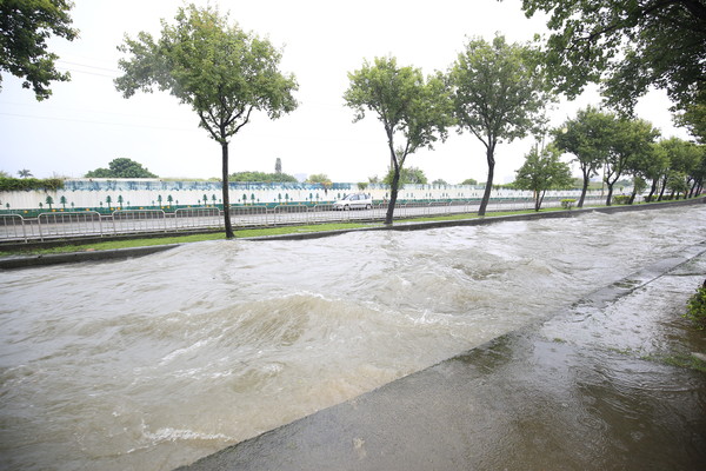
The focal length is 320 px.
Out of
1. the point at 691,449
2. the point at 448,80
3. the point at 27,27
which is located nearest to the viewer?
the point at 691,449

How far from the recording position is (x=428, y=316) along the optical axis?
5.13m

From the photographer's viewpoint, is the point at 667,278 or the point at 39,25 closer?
the point at 667,278

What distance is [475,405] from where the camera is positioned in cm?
260

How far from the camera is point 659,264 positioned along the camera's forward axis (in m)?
7.95

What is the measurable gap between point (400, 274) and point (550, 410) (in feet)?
17.0

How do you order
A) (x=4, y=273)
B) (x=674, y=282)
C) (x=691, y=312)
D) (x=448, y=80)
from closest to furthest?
(x=691, y=312)
(x=674, y=282)
(x=4, y=273)
(x=448, y=80)

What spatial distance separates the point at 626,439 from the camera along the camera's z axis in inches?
86.3

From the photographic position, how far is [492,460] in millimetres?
2039

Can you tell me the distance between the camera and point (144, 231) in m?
12.7

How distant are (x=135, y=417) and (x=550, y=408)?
11.8ft

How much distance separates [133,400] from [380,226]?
13996 millimetres

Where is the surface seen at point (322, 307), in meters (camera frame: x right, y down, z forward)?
(-0.52, 1.26, 5.50)

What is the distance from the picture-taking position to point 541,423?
2385mm

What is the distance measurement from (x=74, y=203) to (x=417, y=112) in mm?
19931

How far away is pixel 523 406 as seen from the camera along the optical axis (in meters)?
2.60

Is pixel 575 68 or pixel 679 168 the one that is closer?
pixel 575 68

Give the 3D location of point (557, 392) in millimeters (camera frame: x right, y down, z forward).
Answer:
(1805, 1389, 2791)

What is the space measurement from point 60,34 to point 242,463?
1518 cm

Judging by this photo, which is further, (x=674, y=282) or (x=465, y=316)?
(x=674, y=282)

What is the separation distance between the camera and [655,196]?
188ft

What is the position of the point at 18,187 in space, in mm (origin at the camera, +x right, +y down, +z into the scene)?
(-17633, -2510, 16625)

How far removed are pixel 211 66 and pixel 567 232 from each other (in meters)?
18.1
